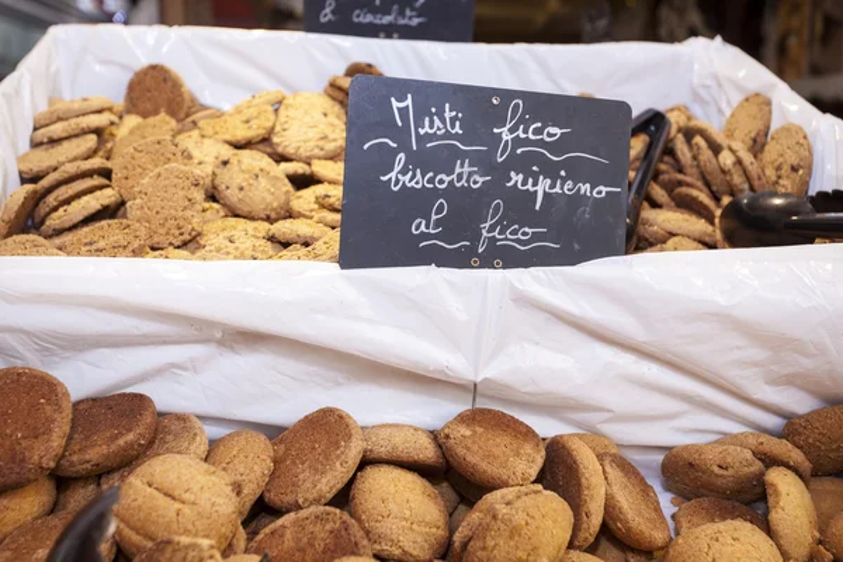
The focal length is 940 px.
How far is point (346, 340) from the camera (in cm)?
49.8
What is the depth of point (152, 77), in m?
0.750
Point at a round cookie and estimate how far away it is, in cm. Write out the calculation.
Pixel: (576, 485)
Endpoints: (562, 436), (592, 541)
Size in pixels = √((592 - 562)² + (541 - 436)²) = 109 px
Real size ≈ 5.4 cm
Distance from the camera = focal length × real size / size in pixels = 940 × 5.4 / 109 = 46.6 cm
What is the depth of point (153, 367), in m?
0.505
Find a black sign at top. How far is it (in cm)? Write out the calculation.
Pixel: (481, 177)
Endpoints: (346, 174), (624, 180)
Size in pixels = √((624 - 346)² + (180 - 174)²) = 278 px
Real size ≈ 15.0 cm
Distance from the camera = focal length × real size / size in pixels = 940 × 15.0 / 278 = 50.7 cm
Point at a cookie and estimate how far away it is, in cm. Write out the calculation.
Pixel: (174, 503)
Endpoints: (114, 512), (236, 496)
Size in pixels = √((236 - 114)² + (512 - 496)²) = 123 px
Real size ≈ 5.5 cm
Distance from the camera = focal length × real size / size in pixels = 940 × 5.5 / 123 = 42.0 cm
